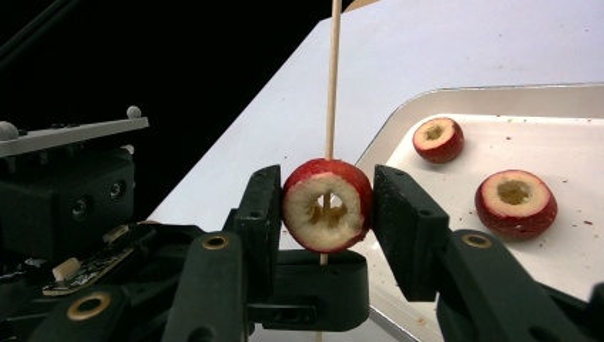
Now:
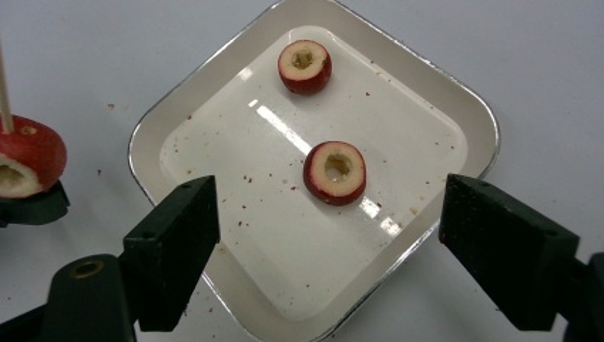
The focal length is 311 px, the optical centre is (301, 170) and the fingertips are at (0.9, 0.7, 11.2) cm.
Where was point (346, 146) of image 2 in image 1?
[512, 172]
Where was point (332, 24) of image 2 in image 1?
[446, 109]
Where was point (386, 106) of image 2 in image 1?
[536, 138]
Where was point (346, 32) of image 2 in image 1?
[461, 107]
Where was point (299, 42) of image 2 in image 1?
[425, 123]
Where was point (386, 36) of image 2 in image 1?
[502, 88]
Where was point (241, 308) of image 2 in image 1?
out of view
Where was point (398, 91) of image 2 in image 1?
[540, 124]
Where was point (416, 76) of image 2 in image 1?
[553, 104]
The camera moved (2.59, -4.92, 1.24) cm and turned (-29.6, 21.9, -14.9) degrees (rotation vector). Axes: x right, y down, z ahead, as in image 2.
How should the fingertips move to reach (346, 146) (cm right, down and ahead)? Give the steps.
Same point in image 1: (512, 172)
Lens distortion: small
Without the rotation = (512, 172) rotated by (29.6, -21.9, 14.9) degrees = (392, 50)
Shift in y = 50 - 146 = -96 px
Pixels from centre = 50 - 170 = -120 px
Depth = (focal length * move down - pixels from centre * move ahead) / shift = (311 * (-4.92) - (-120) * 1.24) / (-96) = (-1530.12 - (-148.8)) / (-96) = -1381.32 / (-96) = 14.4 cm
Right of the camera = (x - centre x) * depth / focal length = (346 - 301) * 14.4 / 311 = 2.1 cm
Down from the camera = (y - centre y) * depth / focal length = (146 - 170) * 14.4 / 311 = -1.1 cm
From the fingertips = (right, down, depth) - fingertips = (2.1, -1.1, 14.4) - (0.9, 0.7, 11.2) = (1.2, -1.8, 3.2) cm
Between the fingers? no
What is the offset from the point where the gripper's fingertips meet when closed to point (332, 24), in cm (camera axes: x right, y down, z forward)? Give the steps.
Same point in image 1: (446, 109)
Lens distortion: small
Without the rotation = (446, 109) rotated by (29.6, -21.9, 14.9) degrees = (368, -42)
Shift in y = -42 - 24 = -66 px
Pixels from centre = -42 - 170 = -212 px
Depth = (focal length * move down - pixels from centre * move ahead) / shift = (311 * (-4.92) - (-212) * 1.24) / (-66) = (-1530.12 - (-262.88)) / (-66) = -1267.24 / (-66) = 19.2 cm
Right of the camera = (x - centre x) * depth / focal length = (332 - 301) * 19.2 / 311 = 1.9 cm
Down from the camera = (y - centre y) * depth / focal length = (24 - 170) * 19.2 / 311 = -9.0 cm
From the fingertips = (right, down, depth) - fingertips = (1.9, -9.0, 19.2) - (0.9, 0.7, 11.2) = (1.0, -9.7, 8.0) cm
Between the fingers? no
